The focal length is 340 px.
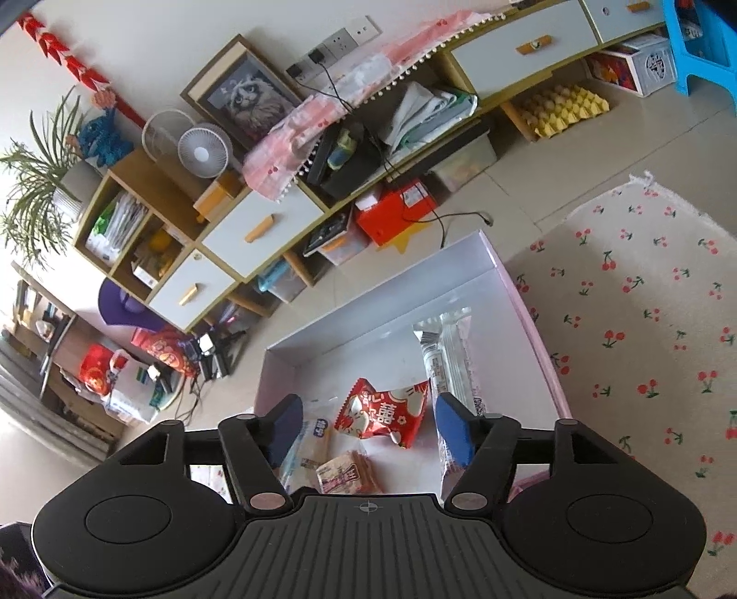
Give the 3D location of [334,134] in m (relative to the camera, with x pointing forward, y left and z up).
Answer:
(0.799, 0.093, 0.474)

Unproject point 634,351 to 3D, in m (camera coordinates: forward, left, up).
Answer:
(0.172, -0.169, -0.021)

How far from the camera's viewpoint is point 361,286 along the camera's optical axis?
1.000m

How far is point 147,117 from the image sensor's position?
87.9 centimetres

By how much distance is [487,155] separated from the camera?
901mm

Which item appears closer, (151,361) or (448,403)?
(448,403)

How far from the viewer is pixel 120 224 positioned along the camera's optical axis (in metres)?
0.865

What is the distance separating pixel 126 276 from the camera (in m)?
1.050

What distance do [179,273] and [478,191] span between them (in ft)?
3.261

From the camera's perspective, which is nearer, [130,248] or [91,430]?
[130,248]

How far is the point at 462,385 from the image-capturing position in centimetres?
21.2

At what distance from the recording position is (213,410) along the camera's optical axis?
115.3 cm

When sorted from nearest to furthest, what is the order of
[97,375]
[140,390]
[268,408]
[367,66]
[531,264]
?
[531,264] → [268,408] → [367,66] → [97,375] → [140,390]

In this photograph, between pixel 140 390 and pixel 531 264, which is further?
pixel 140 390

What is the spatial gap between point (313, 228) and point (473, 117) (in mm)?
563

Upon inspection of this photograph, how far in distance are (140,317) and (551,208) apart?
4.860 feet

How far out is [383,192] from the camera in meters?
0.961

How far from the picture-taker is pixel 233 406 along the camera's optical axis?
1082 mm

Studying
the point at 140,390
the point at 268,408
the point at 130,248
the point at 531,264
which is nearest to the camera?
the point at 531,264

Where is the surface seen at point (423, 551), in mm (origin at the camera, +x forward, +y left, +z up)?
(44, -8, -37)

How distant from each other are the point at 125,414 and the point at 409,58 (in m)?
2.160

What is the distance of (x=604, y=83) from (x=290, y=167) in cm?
114.3

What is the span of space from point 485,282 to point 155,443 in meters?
0.270
